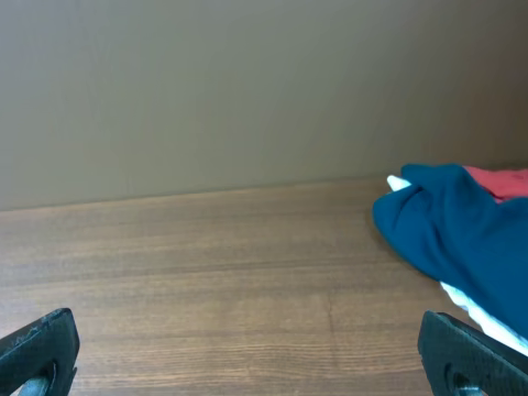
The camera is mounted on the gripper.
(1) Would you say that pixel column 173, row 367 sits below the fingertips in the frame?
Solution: yes
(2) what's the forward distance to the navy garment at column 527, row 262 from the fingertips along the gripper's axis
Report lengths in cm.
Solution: 19.6
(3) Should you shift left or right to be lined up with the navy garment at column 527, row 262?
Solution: right
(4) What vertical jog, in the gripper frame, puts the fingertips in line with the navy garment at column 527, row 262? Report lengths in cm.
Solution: down 11.5
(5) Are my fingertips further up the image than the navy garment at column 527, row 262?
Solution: no
